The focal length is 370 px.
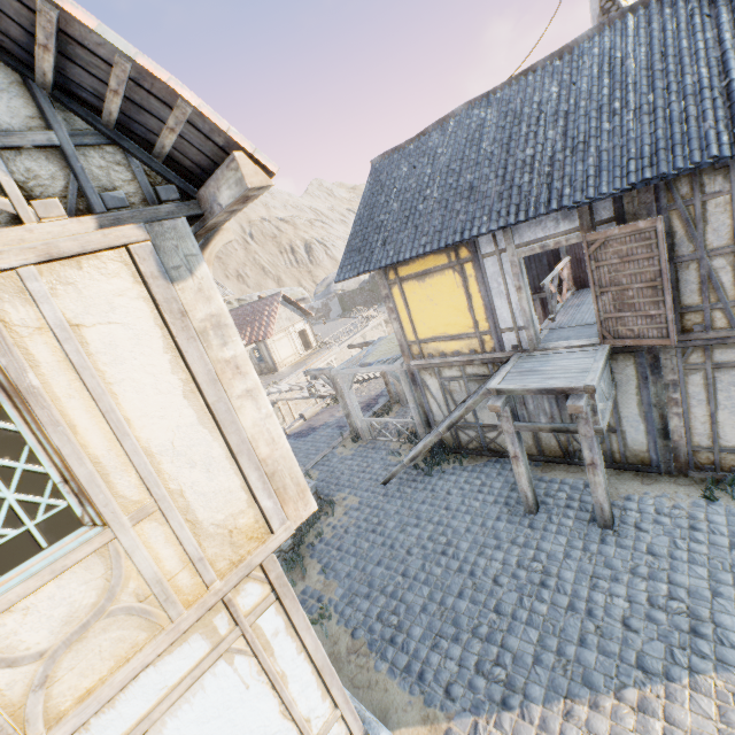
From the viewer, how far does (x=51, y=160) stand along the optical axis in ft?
8.37

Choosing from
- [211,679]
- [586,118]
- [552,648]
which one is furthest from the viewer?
[586,118]

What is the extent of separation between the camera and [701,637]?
5.02m

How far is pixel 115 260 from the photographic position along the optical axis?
8.87 ft

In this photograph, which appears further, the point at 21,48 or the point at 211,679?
the point at 211,679

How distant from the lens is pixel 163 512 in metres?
2.83

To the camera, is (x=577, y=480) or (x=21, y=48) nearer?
(x=21, y=48)

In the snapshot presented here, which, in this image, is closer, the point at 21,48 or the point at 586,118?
the point at 21,48

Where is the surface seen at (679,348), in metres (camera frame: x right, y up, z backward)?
(5.68, 0.35, -6.70)

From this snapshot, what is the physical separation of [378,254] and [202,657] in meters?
8.36

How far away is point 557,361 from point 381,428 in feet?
22.8

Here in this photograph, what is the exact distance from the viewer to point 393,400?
629 inches

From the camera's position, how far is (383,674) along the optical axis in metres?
5.96

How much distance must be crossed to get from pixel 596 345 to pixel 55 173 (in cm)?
846

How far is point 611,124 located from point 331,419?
1378cm

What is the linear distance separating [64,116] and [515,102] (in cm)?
913

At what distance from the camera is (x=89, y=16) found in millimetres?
2084

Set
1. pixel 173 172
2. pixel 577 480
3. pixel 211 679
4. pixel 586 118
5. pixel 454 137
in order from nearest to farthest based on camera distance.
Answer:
pixel 173 172 → pixel 211 679 → pixel 586 118 → pixel 577 480 → pixel 454 137

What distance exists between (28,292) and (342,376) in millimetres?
10720

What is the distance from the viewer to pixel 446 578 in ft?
23.7

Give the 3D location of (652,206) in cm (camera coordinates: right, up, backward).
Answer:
(474, 268, -610)

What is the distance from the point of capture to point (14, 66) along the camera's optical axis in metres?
2.41

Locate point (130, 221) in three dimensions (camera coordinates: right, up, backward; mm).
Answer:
(-1819, 1123, -2818)
